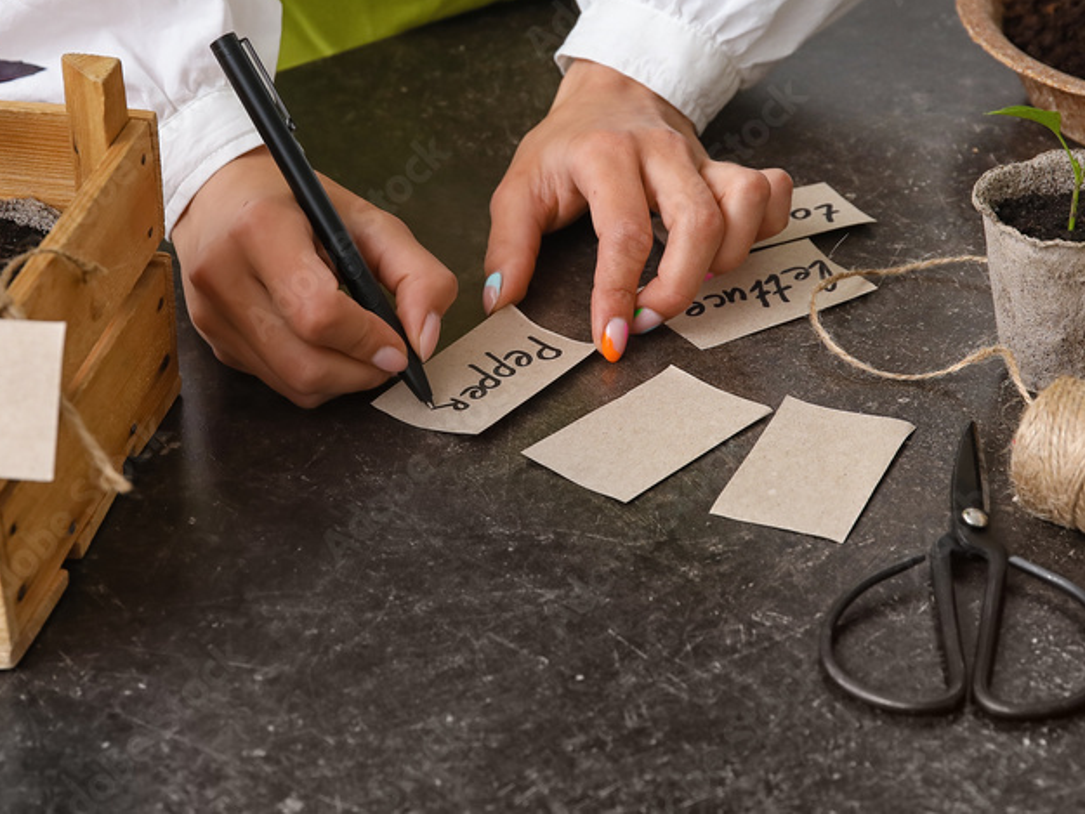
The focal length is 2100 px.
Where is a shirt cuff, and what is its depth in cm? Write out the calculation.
Pixel: (655, 56)
Edges: (578, 19), (736, 92)
Size in pixels = sqrt((736 - 578)^2 + (92 - 19)^2) = 174 px
Real size: about 7.8 cm
Distance from the camera = focal length * real size / size in pixels = 2100 * 7.8 / 174 = 94.1 cm
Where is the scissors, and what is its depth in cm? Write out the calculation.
Pixel: (992, 611)
Edges: (960, 438), (995, 715)
Size in pixels = sqrt((995 - 960)^2 + (715 - 438)^2) = 279 px
Real size: about 8.8 cm
Distance from the camera = focal length * real size / size in pixels = 2100 * 8.8 / 279 = 66.2 cm
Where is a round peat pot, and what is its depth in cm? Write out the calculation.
Pixel: (1073, 276)
Edges: (1061, 151), (1082, 377)
Size in pixels = sqrt((1082 - 1061)^2 + (377 - 151)^2) = 227 px
Real size: about 8.0 cm
Distance from the camera = focal length * real size / size in pixels = 2100 * 8.0 / 227 = 74.0 cm
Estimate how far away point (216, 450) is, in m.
0.744
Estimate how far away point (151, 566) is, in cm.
69.0
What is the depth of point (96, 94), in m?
0.708
